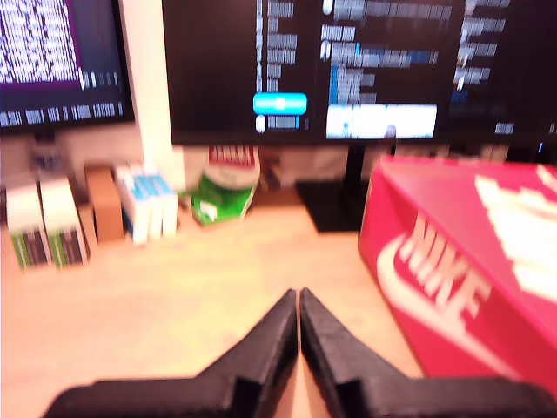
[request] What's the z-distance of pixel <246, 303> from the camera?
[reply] Roughly 0.393 m.
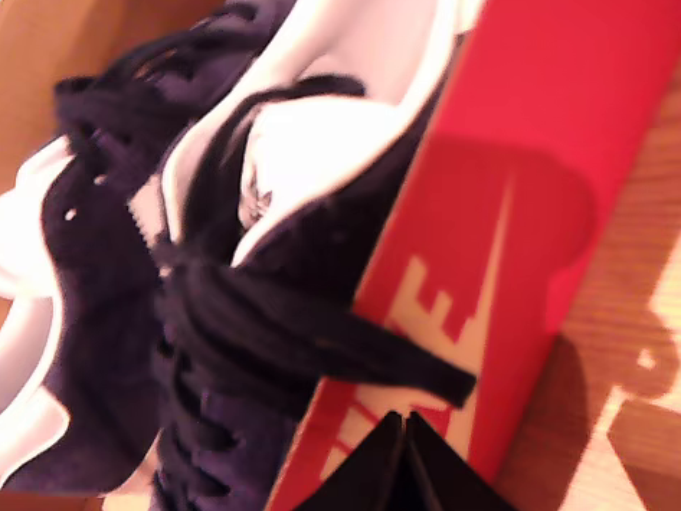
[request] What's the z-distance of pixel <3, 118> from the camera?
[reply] Roughly 0.237 m.
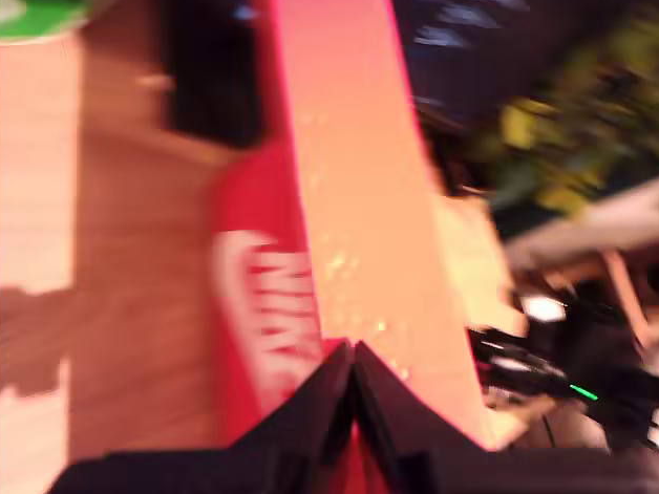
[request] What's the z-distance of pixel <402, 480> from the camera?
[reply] Roughly 0.070 m.
